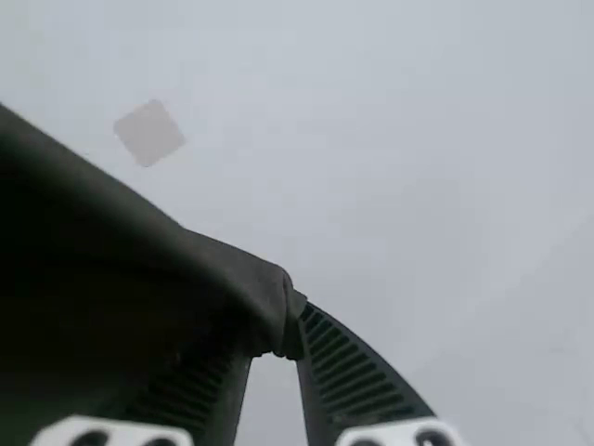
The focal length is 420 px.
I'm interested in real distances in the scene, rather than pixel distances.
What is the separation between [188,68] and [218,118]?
0.192ft

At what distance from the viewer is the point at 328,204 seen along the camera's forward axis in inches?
18.91

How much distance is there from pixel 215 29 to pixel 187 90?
70 millimetres

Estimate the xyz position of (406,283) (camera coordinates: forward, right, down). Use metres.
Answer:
(0.516, 0.125, 0.074)

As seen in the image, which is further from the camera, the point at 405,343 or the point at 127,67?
the point at 405,343

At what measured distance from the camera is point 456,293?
53.2 cm

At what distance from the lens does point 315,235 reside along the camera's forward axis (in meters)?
0.484

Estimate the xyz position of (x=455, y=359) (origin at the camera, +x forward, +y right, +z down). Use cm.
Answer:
(55.0, 19.5, 17.7)

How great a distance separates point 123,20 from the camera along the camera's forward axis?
428 mm

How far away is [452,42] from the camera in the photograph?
18.86 inches

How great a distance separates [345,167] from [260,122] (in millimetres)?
108

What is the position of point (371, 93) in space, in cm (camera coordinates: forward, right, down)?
(47.1, 7.4, -14.6)

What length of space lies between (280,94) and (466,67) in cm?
21.9

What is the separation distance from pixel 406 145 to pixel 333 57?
0.421ft

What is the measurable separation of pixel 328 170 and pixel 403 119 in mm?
105

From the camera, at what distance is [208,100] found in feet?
1.469

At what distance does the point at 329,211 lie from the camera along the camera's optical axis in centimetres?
48.2

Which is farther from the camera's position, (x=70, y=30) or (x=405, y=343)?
(x=405, y=343)

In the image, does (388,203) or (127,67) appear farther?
(388,203)

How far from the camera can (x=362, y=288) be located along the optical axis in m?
0.506

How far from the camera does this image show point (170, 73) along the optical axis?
1.442ft
